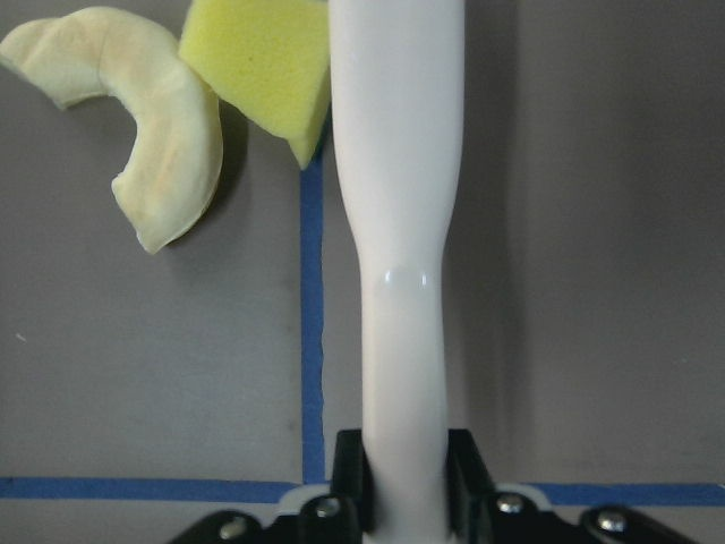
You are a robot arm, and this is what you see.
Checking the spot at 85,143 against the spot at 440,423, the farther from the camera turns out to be the spot at 85,143.
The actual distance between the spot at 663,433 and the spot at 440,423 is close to 13.6 centimeters.
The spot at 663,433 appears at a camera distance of 22.3 centimeters.
